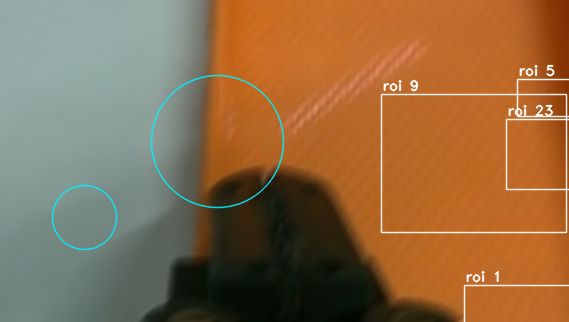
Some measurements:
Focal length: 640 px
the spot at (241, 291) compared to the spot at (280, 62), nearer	spot at (241, 291)
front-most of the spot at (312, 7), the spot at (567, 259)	spot at (567, 259)
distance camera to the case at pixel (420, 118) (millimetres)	134
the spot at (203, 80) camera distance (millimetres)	133
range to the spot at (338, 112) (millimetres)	132
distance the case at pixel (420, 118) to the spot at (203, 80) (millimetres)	45
